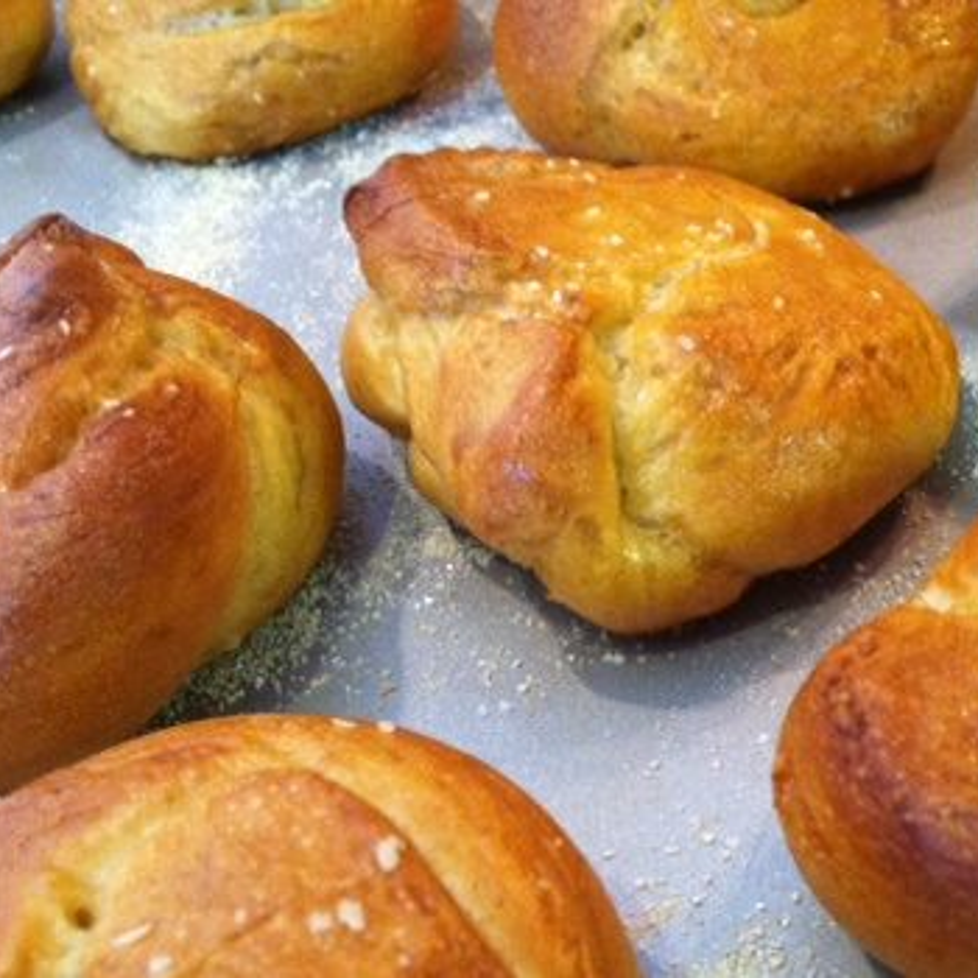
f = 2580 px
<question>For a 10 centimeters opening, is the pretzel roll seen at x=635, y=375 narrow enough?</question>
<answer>Yes</answer>
